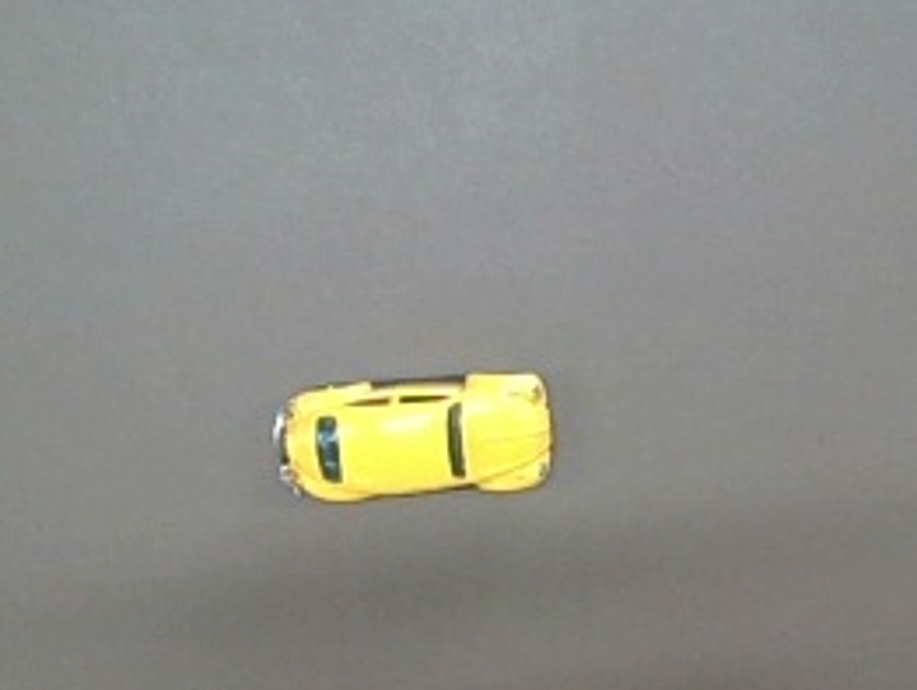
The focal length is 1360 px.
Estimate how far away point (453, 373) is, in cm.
55.6
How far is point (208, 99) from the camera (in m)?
0.533
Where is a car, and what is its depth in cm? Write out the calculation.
Location: (351, 443)
Endpoints: (274, 445), (550, 429)
Size in the image = sqrt((550 - 274)^2 + (445 - 429)^2) = 276 px
Physical size ≈ 11.0 cm
Depth = focal length * physical size / size in the image = 1360 * 11.0 / 276 = 54.2 cm
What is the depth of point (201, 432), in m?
0.556
